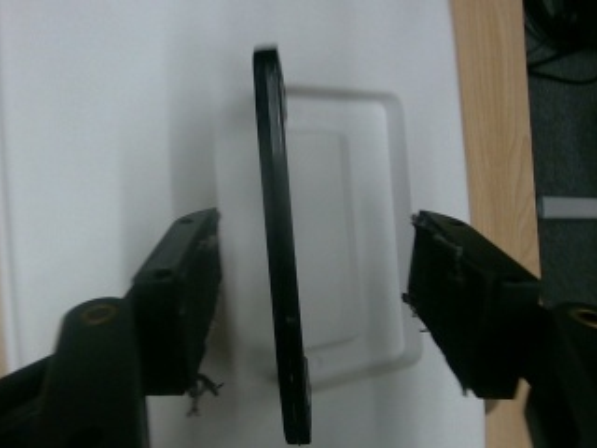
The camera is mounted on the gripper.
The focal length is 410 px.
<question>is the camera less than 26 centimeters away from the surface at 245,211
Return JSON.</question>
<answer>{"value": true}</answer>
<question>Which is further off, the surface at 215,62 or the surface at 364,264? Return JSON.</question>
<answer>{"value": "surface at 364,264"}</answer>
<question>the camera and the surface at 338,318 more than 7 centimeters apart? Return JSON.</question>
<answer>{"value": true}</answer>
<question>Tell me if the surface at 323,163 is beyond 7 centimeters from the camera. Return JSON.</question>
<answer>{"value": true}</answer>
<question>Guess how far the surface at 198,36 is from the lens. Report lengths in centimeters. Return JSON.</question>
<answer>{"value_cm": 13.4}</answer>
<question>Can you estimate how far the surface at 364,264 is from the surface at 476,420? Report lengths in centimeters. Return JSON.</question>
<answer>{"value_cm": 8.8}</answer>
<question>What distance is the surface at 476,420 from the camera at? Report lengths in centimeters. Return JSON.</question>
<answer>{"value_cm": 18.0}</answer>
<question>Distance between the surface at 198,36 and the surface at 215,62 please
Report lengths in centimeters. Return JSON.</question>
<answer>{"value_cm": 1.0}</answer>
